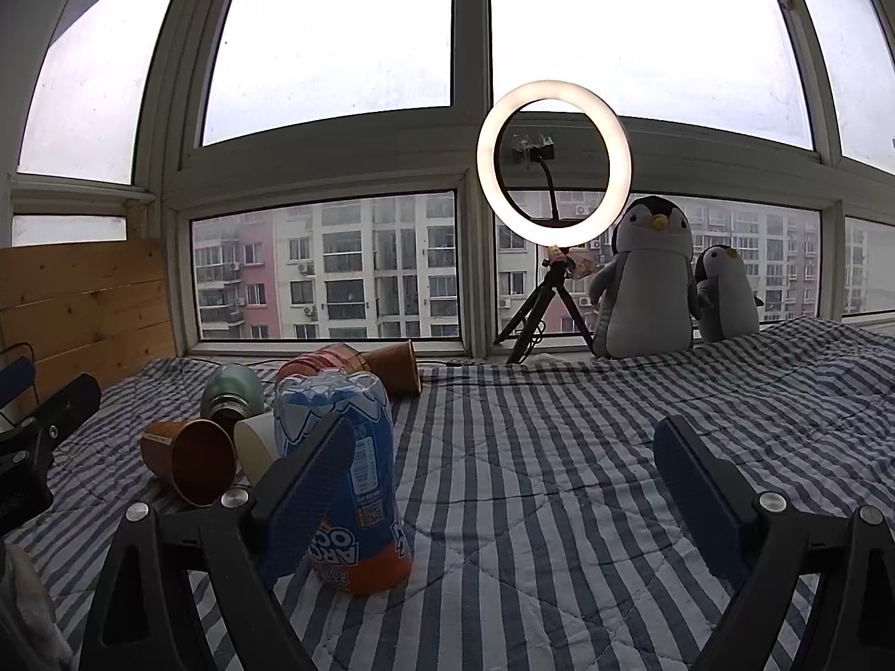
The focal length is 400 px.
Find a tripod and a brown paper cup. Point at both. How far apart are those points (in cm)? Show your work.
Tripod: at (548, 282), depth ≈ 61.4 cm
Brown paper cup: at (392, 363), depth ≈ 46.9 cm
Gap in the image plane ≈ 23.4 cm
Depth gap = 61.4 - 46.9 = 14.5 cm
Total distance = √(gap in the image plane² + depth gap²) = √(23.4² + 14.5²) = 27.5 cm
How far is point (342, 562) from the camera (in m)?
0.166
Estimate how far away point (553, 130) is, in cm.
62.0
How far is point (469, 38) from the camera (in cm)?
61.9
